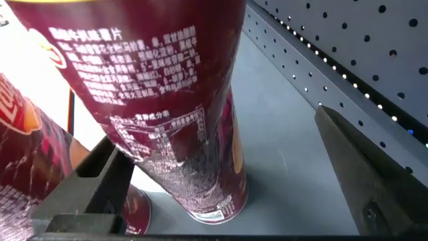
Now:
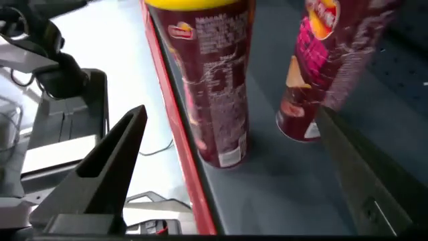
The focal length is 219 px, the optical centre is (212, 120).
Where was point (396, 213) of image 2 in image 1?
on the gripper
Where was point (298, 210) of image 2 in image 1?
out of view
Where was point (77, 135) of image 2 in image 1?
out of view
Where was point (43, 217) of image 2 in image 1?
on the gripper
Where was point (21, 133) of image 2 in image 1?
out of view
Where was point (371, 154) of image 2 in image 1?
on the gripper
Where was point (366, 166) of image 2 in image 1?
on the gripper
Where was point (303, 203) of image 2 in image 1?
out of view
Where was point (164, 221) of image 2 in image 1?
out of view
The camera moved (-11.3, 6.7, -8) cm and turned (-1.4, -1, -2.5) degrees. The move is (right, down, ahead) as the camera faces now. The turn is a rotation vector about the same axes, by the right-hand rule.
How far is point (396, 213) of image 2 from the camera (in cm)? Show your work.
Same point in image 1: it moves with the camera, so can't triangulate
Depth ≈ 6.7 cm
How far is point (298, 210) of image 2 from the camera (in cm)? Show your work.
Same point in image 1: out of view, so can't triangulate
Depth ≈ 24.4 cm
